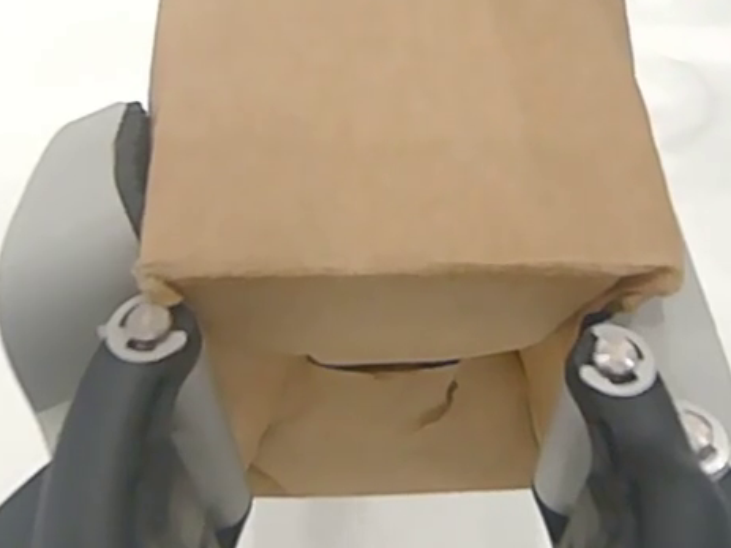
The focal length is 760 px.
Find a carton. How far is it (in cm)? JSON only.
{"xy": [390, 103], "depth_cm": 10.4}
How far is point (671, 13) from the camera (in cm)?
42.2
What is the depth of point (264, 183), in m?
0.096
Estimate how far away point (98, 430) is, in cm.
7.8
